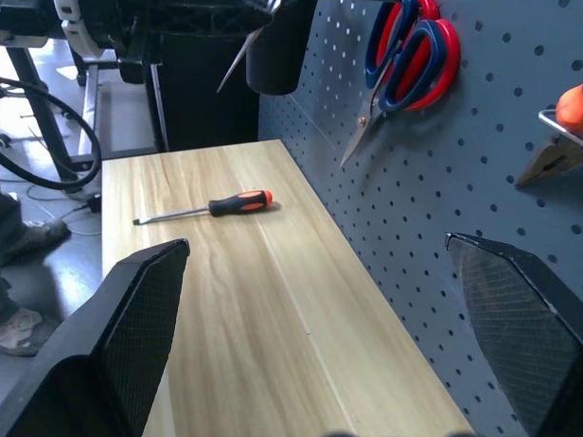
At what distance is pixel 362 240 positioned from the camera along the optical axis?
0.445m

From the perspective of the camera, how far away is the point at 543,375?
0.067 metres

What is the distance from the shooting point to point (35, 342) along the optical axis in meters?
1.030

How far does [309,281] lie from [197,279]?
0.410 ft

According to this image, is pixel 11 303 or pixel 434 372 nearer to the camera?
pixel 434 372

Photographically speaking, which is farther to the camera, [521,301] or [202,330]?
[202,330]

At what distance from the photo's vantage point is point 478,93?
0.249 meters

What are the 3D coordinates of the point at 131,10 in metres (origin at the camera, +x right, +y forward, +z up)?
(-0.097, 0.219, 0.125)

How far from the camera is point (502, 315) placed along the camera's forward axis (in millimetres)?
79

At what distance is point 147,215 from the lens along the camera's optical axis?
486 mm

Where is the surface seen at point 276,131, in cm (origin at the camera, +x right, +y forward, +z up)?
(-2.7, 70.1, 16.4)

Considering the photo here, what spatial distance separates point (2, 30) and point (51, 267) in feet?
4.081

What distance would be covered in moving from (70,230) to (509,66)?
150.9cm

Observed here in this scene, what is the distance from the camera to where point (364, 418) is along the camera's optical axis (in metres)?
0.318

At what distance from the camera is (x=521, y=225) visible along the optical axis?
0.786 feet

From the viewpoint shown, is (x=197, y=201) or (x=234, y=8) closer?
(x=234, y=8)

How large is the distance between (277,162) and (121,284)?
0.540 meters
